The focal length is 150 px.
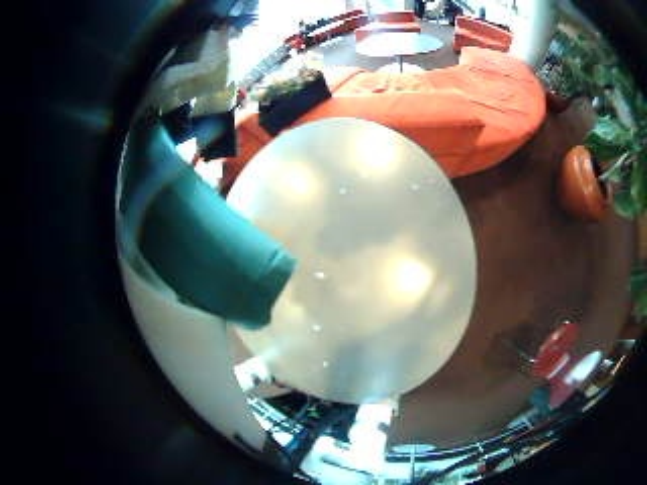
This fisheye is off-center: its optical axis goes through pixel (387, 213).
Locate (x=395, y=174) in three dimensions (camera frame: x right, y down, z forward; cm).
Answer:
(1.6, -9.1, 34.8)

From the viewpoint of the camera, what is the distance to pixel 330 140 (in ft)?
1.310

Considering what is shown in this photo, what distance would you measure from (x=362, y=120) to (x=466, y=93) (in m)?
0.902

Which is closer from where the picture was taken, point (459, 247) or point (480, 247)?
point (459, 247)

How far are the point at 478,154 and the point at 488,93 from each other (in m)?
0.550

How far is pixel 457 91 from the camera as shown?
22.03 inches

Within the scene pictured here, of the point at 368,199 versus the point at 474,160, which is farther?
the point at 474,160

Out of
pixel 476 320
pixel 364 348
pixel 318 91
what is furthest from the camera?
pixel 476 320

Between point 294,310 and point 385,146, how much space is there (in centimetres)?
48.5

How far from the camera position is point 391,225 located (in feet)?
1.062

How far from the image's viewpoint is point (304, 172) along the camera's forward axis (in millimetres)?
386

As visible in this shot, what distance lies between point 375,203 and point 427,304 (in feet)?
0.805

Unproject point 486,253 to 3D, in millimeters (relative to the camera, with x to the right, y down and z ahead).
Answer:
(704, 288, 952)

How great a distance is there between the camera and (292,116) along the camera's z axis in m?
0.586

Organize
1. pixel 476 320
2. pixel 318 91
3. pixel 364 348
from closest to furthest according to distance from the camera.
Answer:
pixel 364 348
pixel 318 91
pixel 476 320

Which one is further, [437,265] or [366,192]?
[366,192]

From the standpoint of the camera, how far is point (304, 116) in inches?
24.67

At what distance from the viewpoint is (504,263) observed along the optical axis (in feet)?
2.991

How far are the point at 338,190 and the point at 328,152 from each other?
0.128 meters

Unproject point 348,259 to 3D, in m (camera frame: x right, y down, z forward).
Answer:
(-0.087, 0.101, 0.319)

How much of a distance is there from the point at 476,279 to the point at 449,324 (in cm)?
11.0

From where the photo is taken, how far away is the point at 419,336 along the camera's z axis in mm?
263

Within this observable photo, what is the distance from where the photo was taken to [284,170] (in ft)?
1.314
